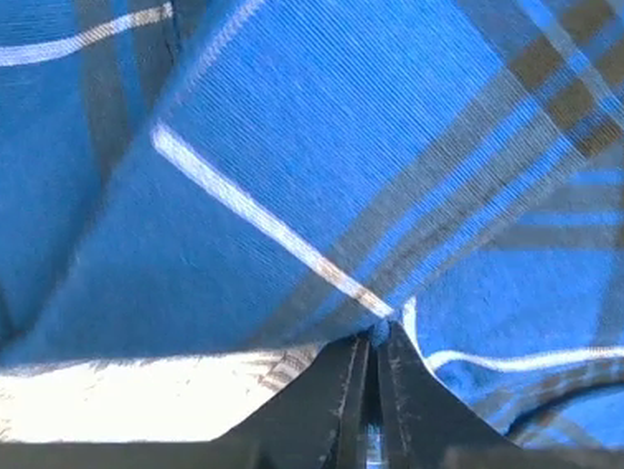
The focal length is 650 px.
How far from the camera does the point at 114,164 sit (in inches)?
5.03

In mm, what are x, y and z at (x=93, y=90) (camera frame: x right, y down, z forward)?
(-39, -26, 121)

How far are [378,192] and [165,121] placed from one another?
0.125 ft

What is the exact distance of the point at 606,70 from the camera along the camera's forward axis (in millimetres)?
107

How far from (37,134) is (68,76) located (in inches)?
0.49

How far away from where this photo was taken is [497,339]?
14.8cm

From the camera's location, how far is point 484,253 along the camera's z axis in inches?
5.56

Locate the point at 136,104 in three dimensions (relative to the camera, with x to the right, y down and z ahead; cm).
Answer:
(-3.2, -2.4, 12.4)

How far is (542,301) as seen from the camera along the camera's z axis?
0.476ft

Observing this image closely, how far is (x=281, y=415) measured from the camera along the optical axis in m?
0.089

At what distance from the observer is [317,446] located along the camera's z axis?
0.076 metres

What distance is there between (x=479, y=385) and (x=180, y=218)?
0.278ft

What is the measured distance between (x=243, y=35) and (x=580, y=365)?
0.118 m

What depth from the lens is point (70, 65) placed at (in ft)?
0.390

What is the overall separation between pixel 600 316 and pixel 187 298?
0.308 ft

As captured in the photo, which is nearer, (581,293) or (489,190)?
(489,190)

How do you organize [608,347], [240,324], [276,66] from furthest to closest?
[608,347] → [240,324] → [276,66]

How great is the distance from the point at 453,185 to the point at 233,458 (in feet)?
0.294

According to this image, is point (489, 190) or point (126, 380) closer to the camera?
point (489, 190)

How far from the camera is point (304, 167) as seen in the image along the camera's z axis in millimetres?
114

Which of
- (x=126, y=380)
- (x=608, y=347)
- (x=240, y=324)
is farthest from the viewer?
(x=126, y=380)

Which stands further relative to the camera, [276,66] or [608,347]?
[608,347]

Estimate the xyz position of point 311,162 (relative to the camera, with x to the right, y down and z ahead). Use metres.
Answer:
(0.000, -0.012, 0.113)
